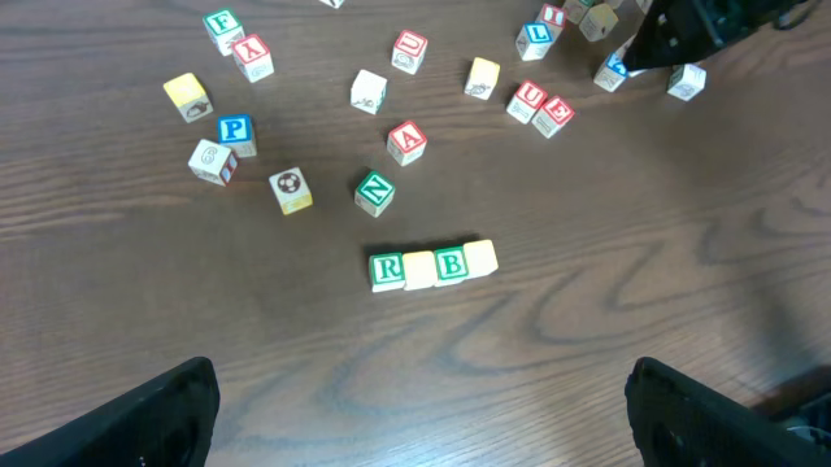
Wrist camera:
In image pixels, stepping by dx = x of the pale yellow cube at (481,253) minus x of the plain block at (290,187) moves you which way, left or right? right
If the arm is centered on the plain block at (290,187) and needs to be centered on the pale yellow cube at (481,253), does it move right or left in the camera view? right
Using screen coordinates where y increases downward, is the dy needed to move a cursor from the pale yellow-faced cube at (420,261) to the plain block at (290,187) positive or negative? negative
